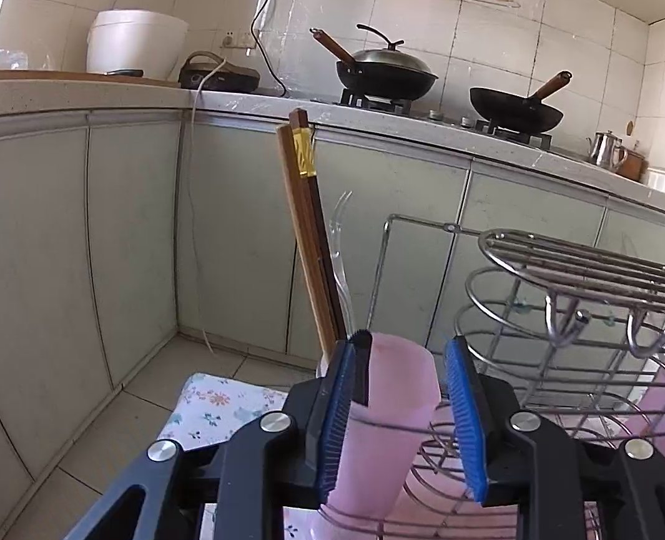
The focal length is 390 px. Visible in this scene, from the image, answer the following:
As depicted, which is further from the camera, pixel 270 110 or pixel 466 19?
pixel 466 19

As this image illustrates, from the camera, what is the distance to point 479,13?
45.25 inches

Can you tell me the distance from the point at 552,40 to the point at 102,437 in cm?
195.5

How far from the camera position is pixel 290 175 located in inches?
6.02

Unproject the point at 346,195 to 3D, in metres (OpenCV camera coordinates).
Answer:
(0.031, -0.181, 0.922)

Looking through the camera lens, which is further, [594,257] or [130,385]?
[130,385]

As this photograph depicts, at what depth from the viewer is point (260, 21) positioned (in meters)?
1.314

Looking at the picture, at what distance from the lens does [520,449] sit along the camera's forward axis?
0.228 ft

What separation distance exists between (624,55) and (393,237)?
129.8cm

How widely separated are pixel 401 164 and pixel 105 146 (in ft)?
2.235

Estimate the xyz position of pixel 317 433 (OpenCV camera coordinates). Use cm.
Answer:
(-0.4, 3.6, 8.0)

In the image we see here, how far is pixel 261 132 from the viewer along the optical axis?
921 millimetres

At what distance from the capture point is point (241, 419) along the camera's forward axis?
334mm

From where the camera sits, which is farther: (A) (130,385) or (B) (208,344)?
(B) (208,344)

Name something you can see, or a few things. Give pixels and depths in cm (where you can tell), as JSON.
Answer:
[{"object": "pink utensil cup", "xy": [384, 433], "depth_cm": 16.2}, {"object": "clear utensil", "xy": [341, 274]}]

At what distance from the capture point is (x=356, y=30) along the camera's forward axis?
4.162 feet

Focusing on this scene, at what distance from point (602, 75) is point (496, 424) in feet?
5.479

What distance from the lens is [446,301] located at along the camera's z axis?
992 millimetres
